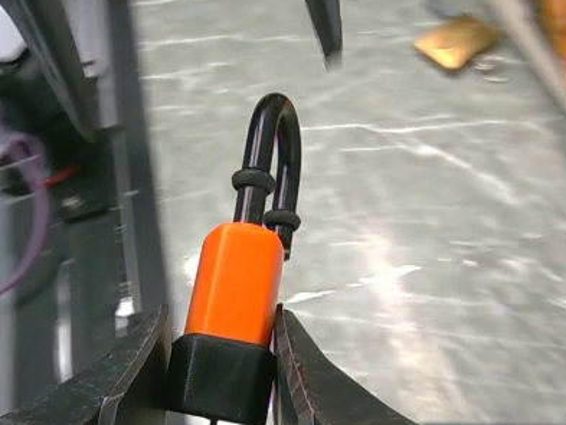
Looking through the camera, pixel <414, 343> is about 447 millimeters away.
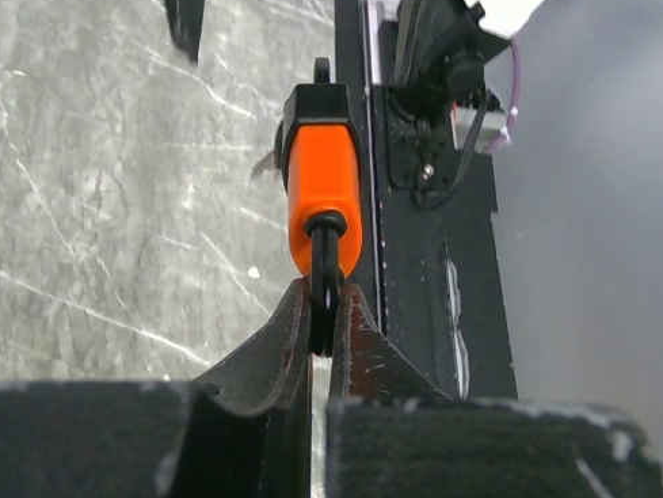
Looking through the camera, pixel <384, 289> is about 466 millimeters away.
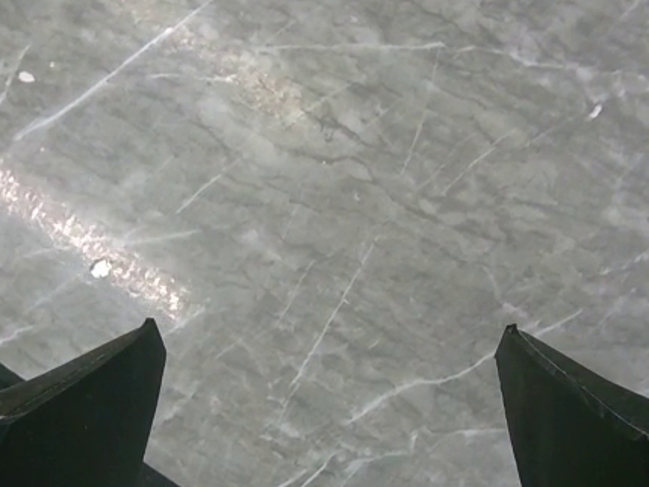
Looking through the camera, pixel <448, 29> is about 300 millimeters away.
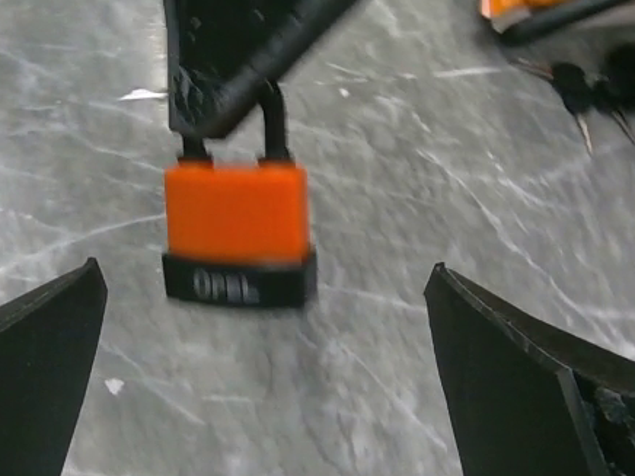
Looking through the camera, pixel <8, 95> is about 328 millimeters away.
